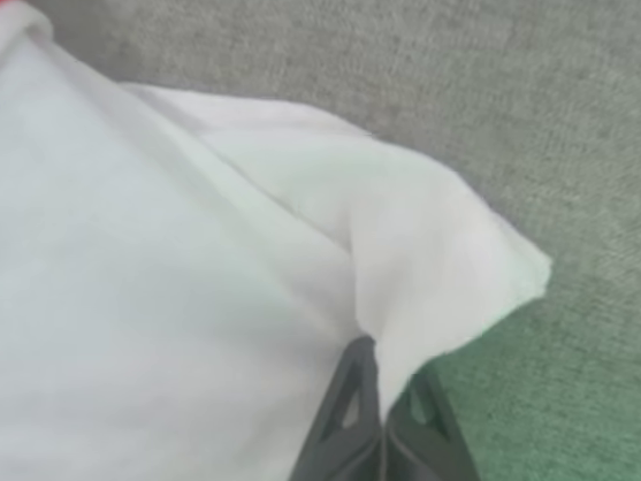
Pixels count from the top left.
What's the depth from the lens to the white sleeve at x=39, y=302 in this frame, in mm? About 96 mm from the camera.
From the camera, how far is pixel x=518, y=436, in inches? Estimated at 3.6 in.
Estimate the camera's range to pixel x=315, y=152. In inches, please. Looks like 3.7 in.
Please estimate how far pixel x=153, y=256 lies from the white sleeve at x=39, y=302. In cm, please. approx 2.1 cm
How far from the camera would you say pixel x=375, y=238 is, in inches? 3.6 in or so.
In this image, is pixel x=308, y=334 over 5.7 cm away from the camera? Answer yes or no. Yes
